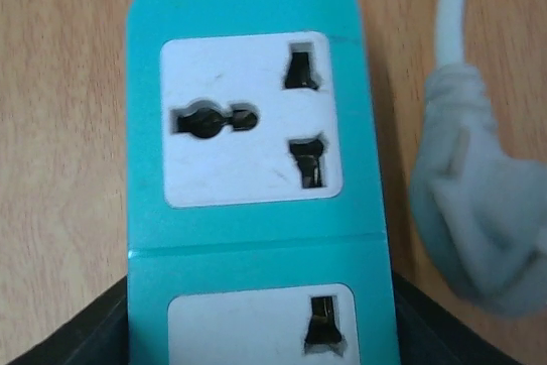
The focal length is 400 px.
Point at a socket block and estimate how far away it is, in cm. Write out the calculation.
Pixel: (237, 244)
Opposite edges: (128, 189), (380, 183)
Size in the image = √((380 − 128)² + (189 − 183)²) = 252 px
True size ≈ 4.7 cm
Depth = focal length × true size / size in the image = 400 × 4.7 / 252 = 7.5 cm
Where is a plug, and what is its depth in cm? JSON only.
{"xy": [501, 219], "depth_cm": 8.0}
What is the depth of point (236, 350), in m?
0.069
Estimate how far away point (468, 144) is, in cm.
8.8
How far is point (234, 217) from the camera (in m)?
0.073
